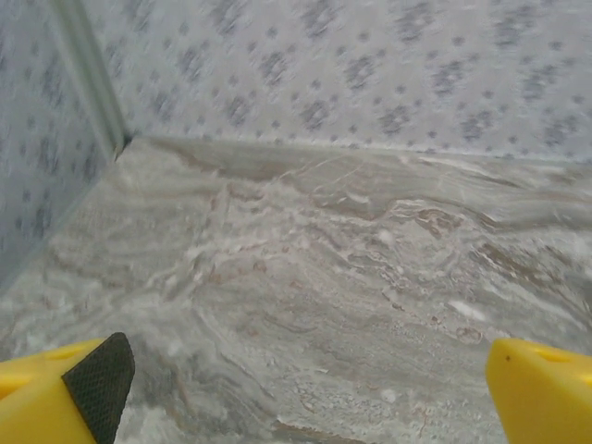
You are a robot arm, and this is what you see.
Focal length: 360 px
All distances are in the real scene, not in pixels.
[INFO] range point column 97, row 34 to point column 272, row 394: 50.2cm.
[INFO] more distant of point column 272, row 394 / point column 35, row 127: Point column 35, row 127.
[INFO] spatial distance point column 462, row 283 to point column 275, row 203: 22.4cm.
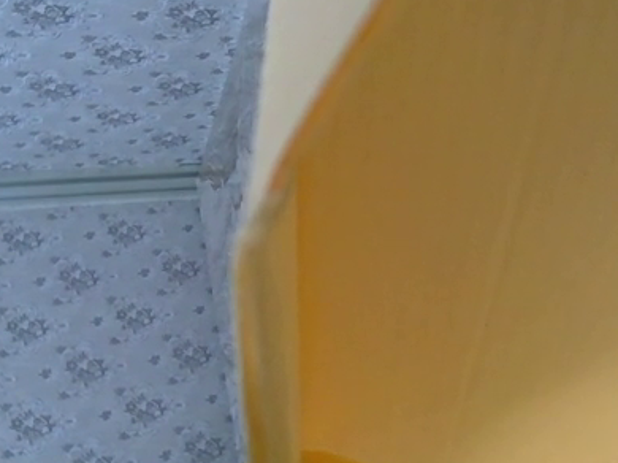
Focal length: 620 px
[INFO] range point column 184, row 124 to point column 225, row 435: 38.0cm.
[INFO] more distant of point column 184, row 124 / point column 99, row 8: Point column 184, row 124.
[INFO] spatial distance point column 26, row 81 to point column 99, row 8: 12.9cm.
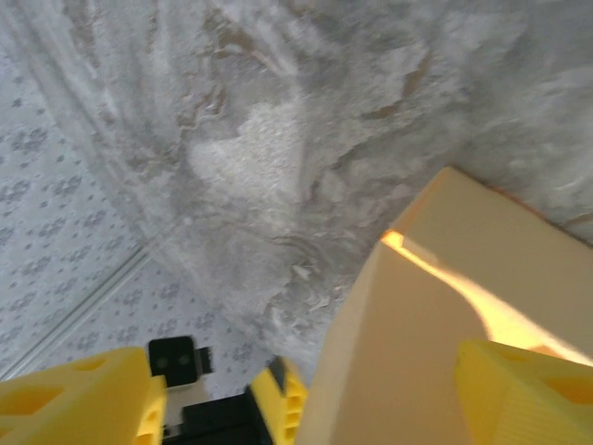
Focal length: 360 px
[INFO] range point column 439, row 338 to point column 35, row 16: 35.3cm.
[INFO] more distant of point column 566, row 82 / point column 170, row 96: Point column 170, row 96.
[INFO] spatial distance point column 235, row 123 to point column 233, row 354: 70.0cm.
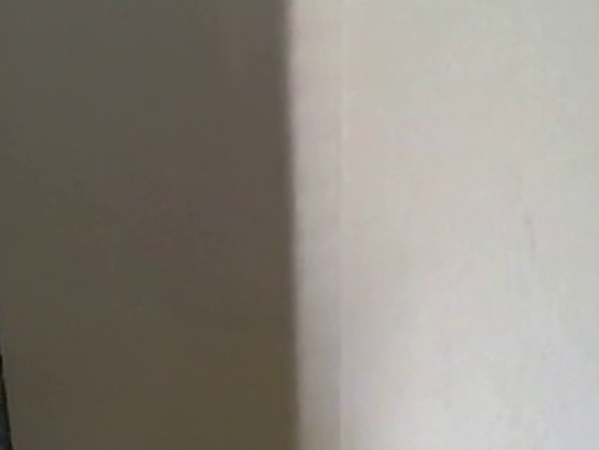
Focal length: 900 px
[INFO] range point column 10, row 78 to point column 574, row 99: 7.4cm.
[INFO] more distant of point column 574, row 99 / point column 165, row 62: Point column 574, row 99.
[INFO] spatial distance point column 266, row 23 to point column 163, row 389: 3.4cm.
